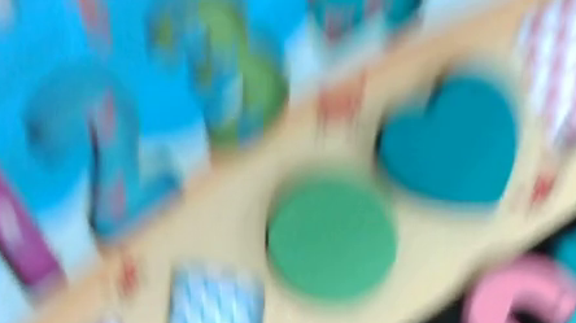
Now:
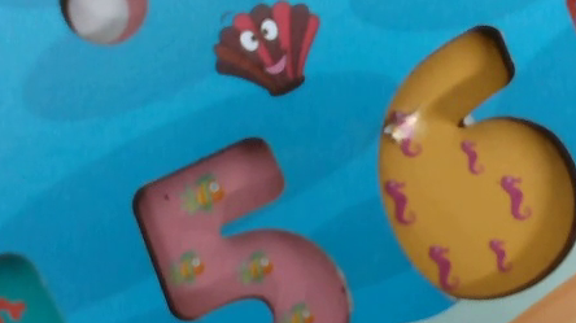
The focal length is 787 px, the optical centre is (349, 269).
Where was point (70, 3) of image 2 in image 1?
out of view
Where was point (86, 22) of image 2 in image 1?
out of view
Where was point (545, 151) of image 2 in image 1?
out of view
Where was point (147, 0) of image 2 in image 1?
out of view
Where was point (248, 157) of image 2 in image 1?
out of view
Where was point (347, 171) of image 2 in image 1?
out of view
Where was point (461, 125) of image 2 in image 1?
out of view
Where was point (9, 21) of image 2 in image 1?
out of view
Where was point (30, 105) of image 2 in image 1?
out of view
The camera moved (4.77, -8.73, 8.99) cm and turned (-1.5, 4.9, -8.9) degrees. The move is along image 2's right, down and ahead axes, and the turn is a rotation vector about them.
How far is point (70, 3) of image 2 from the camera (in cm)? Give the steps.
In image 1: out of view, so can't triangulate
Depth by eye ≈ 10.6 cm
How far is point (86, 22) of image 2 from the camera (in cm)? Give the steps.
In image 1: out of view, so can't triangulate
Depth by eye ≈ 10.7 cm
